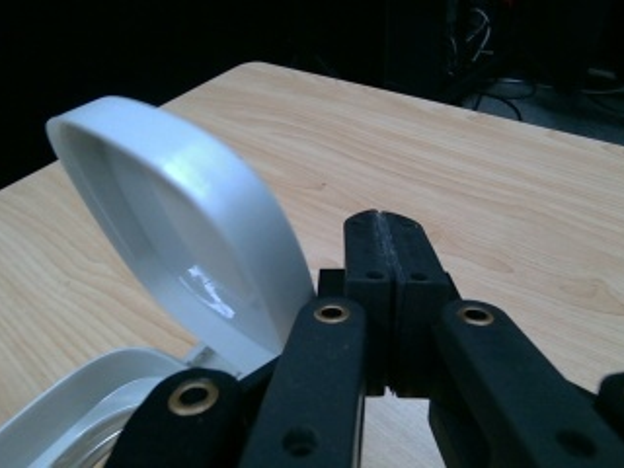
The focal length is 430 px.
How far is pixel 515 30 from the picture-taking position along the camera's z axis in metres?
1.500

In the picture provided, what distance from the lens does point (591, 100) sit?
1550mm

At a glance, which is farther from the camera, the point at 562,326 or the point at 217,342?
the point at 562,326

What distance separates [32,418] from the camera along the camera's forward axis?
13.0 cm

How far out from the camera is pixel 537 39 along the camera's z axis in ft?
4.884

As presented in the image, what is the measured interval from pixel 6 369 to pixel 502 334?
1.003 feet

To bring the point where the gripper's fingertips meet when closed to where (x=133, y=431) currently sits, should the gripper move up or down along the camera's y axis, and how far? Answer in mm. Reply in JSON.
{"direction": "down", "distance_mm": 18}

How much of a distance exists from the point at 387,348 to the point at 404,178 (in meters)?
0.280

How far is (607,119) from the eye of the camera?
1448mm

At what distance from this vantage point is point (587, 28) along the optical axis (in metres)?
1.382

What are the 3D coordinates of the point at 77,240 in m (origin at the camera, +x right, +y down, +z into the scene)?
(-0.187, 0.006, 0.353)

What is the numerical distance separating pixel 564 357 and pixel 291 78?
1.394 feet

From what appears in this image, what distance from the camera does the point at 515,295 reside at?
0.814ft

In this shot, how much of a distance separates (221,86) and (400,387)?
0.511m

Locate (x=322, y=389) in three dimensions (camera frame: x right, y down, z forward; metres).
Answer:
(0.002, 0.021, 0.057)

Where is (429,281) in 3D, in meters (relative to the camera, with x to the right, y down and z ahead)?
(0.022, 0.009, 0.077)

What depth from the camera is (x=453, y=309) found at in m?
0.074

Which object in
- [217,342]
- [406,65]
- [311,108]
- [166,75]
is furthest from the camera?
[406,65]

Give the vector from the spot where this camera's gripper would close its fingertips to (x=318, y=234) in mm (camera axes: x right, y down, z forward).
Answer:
(-12, -6, 202)

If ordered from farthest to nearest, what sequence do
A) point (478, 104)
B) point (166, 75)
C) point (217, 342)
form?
point (478, 104) → point (166, 75) → point (217, 342)

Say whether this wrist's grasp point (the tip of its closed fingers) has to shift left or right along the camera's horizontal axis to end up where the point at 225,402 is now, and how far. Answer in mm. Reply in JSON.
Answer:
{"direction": "left", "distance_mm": 29}

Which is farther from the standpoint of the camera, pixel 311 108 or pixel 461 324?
pixel 311 108

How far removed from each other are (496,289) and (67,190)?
0.381 metres

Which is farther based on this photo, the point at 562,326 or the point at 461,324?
the point at 562,326

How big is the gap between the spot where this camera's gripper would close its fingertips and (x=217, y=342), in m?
0.088

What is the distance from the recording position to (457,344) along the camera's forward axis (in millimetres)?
64

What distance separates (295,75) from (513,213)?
0.335 m
